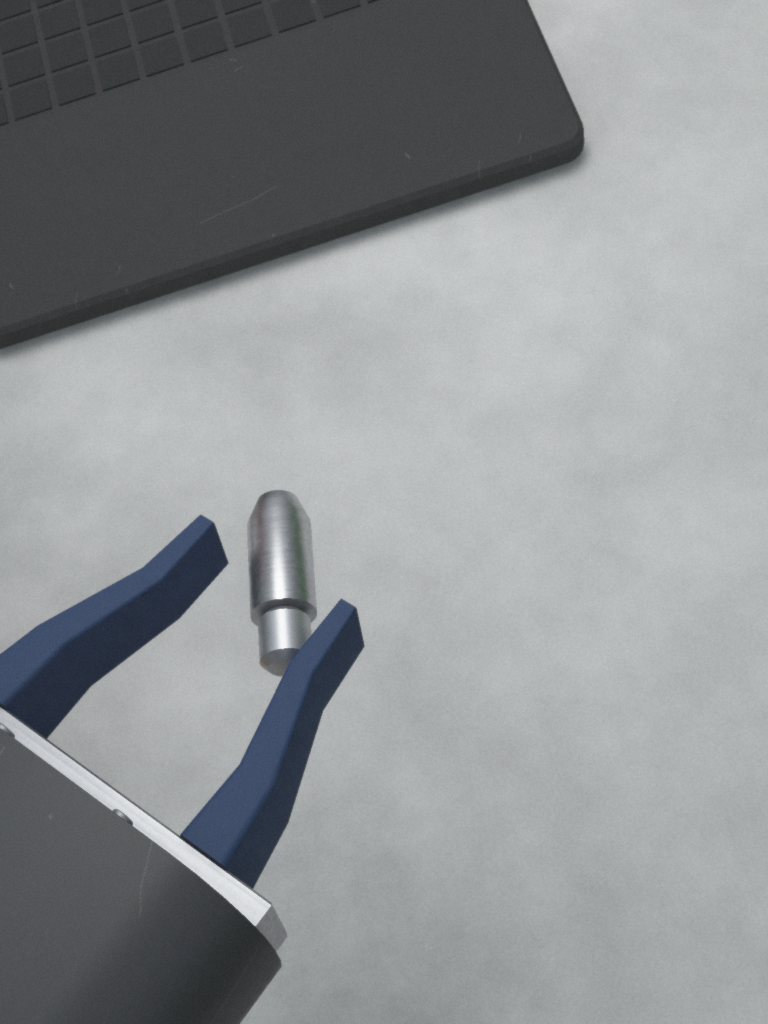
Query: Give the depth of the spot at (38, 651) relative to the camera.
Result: Approximately 29.4cm
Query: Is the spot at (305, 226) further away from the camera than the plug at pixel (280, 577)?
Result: Yes
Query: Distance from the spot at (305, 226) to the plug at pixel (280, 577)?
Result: Approximately 22.4cm
